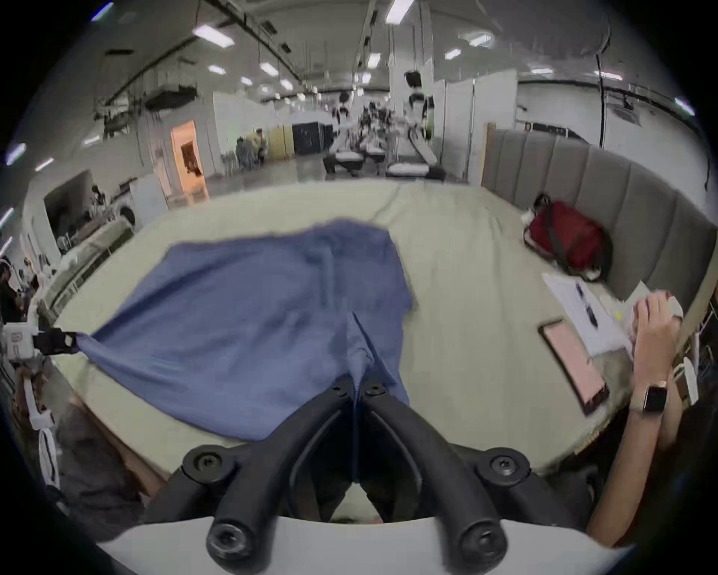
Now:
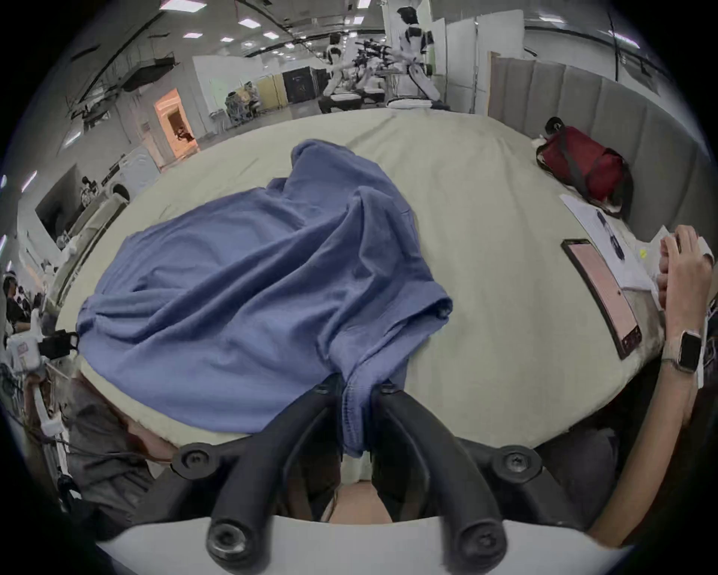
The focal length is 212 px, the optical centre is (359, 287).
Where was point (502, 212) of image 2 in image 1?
[489, 304]
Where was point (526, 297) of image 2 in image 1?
[502, 381]
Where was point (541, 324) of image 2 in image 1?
[513, 401]
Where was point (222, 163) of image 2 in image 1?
[237, 223]
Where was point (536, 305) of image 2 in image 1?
[510, 386]
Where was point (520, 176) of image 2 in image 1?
[508, 261]
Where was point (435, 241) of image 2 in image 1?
[433, 339]
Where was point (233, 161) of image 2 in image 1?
[248, 225]
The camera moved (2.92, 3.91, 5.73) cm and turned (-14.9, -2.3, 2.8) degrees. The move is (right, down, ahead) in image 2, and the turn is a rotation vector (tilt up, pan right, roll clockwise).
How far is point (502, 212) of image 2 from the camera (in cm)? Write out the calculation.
Match in image 1: (489, 304)
Lens distortion: too large to triangulate
Estimated depth ≈ 21.9 cm
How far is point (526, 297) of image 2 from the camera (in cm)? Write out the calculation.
Match in image 1: (502, 381)
Lens distortion: too large to triangulate
Estimated depth ≈ 15.1 cm
